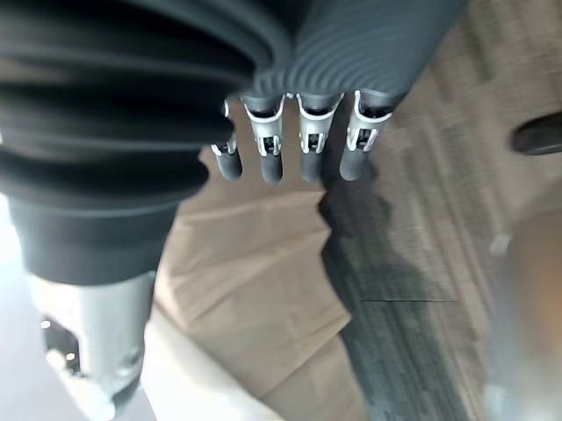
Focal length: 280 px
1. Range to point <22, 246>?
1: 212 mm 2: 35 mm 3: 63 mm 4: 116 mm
3: 63 mm
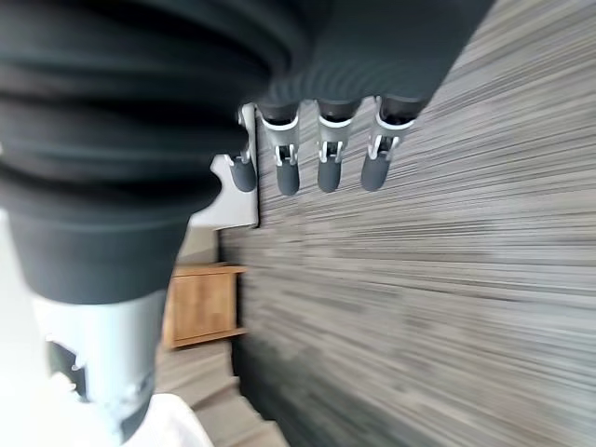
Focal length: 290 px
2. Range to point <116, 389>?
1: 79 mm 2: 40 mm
1: 79 mm
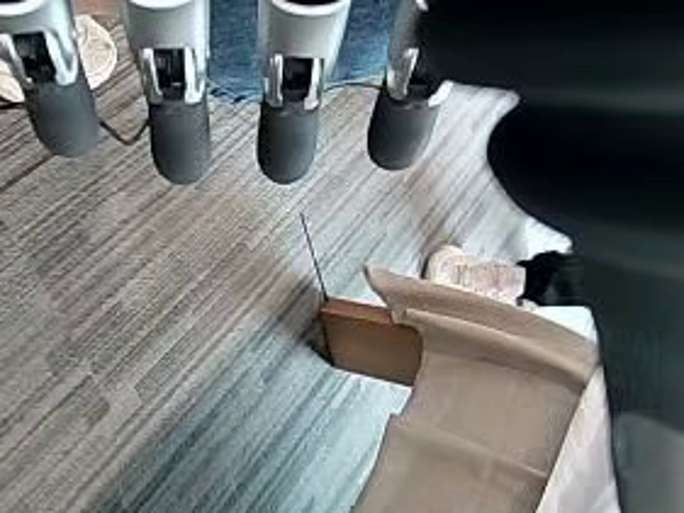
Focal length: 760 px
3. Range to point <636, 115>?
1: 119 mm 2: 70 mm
2: 70 mm
